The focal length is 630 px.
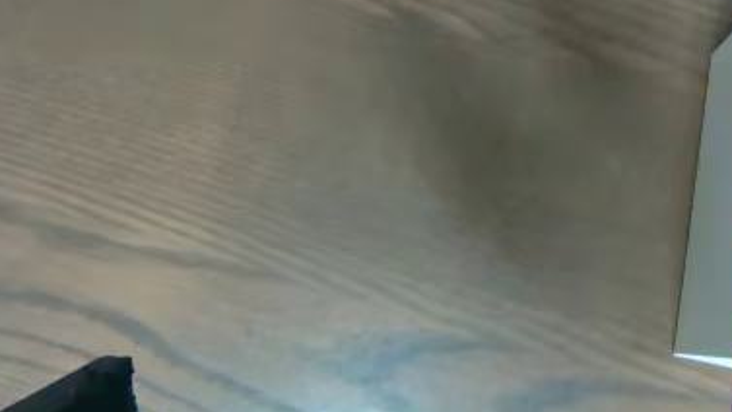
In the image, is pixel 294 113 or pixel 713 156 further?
pixel 294 113

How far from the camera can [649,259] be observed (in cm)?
36.4

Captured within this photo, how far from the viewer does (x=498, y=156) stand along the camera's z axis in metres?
0.386

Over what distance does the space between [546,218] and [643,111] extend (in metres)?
0.093

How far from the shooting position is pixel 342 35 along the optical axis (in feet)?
1.360

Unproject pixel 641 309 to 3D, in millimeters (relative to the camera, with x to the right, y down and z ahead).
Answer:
(161, 61, 359)

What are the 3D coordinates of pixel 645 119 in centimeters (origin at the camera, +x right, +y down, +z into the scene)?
(17.6, -5.4, 37.9)

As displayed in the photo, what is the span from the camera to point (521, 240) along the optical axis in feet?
1.231

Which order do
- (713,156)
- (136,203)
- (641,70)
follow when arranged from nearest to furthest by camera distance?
(713,156) → (641,70) → (136,203)

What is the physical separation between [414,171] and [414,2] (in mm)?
116

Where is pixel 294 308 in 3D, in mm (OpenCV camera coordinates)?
(-42, 60, 385)

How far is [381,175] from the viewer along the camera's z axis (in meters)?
0.393

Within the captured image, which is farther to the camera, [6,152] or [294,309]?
[6,152]

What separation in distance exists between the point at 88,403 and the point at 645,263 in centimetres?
34.2

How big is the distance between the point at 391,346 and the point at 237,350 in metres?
0.090

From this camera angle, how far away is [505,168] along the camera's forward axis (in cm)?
38.5

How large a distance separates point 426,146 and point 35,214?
0.250 m

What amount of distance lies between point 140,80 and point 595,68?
0.297 meters

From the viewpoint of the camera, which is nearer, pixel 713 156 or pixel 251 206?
pixel 713 156

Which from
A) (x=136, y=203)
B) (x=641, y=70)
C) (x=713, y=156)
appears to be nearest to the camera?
(x=713, y=156)

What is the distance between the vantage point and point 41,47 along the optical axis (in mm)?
440

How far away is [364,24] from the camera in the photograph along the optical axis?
0.415 m

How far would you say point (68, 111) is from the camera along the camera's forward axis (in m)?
0.428
